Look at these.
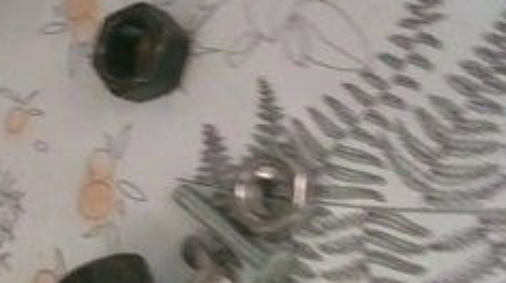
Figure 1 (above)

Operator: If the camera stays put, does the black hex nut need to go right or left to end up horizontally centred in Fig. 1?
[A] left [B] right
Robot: [B] right
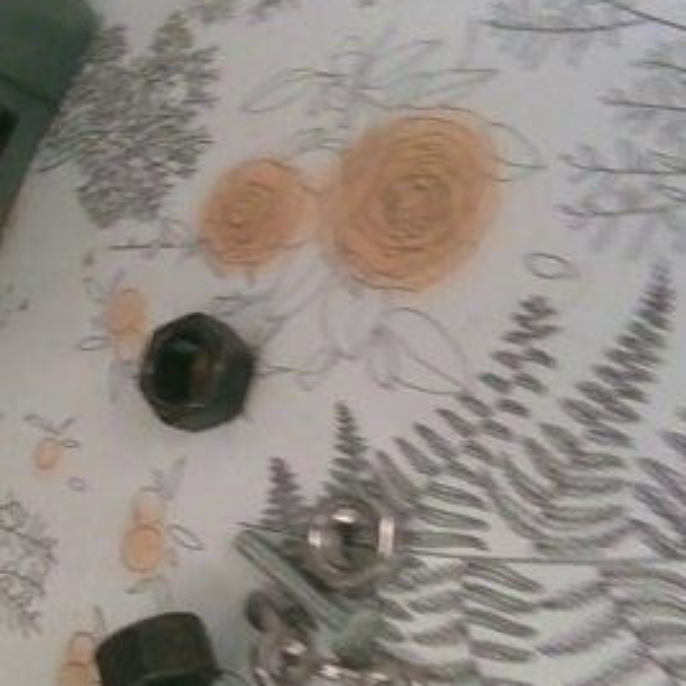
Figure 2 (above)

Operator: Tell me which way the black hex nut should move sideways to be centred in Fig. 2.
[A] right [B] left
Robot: [A] right
